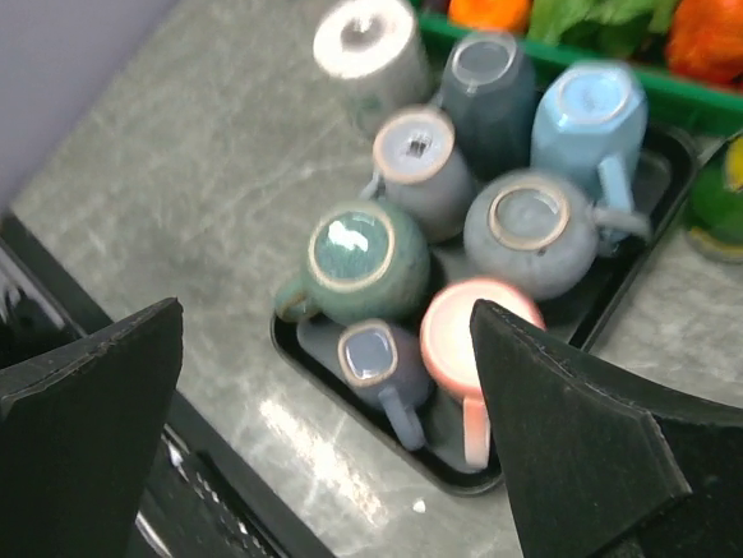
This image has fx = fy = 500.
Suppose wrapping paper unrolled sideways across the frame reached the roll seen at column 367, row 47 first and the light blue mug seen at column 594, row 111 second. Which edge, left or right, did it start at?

left

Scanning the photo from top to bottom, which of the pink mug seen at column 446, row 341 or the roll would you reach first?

the roll

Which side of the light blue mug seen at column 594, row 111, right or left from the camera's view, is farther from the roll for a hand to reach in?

right

